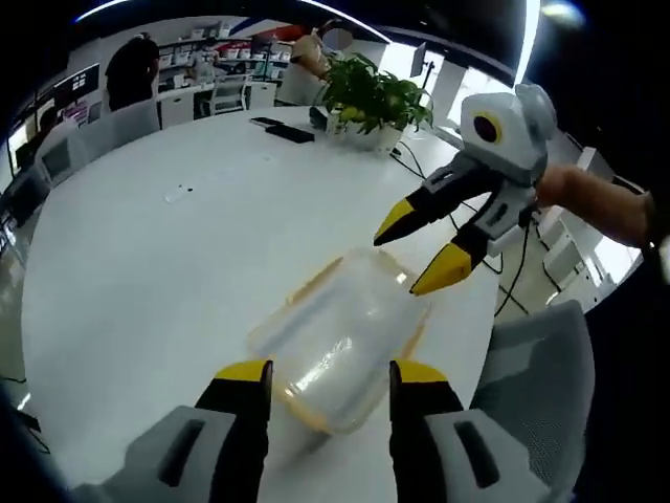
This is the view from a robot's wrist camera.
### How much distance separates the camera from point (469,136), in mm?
143 millimeters

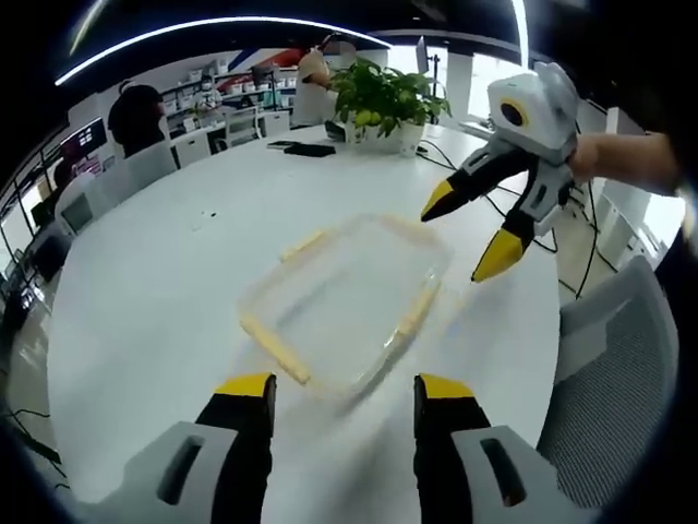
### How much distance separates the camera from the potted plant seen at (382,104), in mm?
546 millimeters

